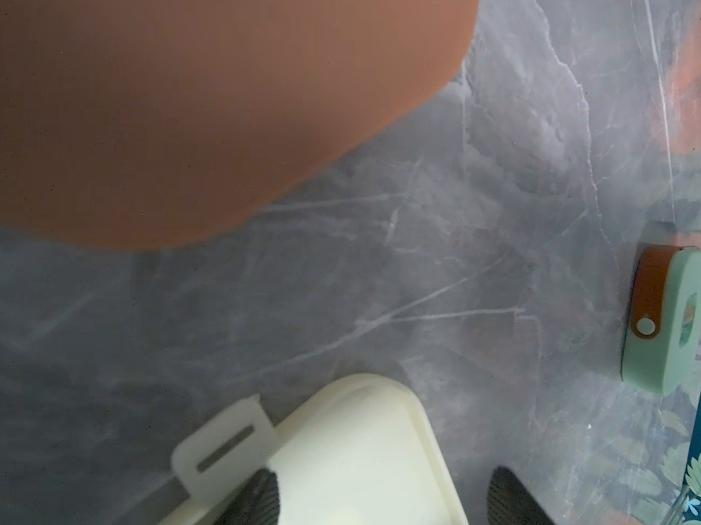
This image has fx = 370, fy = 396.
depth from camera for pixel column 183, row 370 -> 8.6 cm
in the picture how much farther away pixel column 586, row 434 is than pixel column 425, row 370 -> 10.6 cm
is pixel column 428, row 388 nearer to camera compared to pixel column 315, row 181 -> no
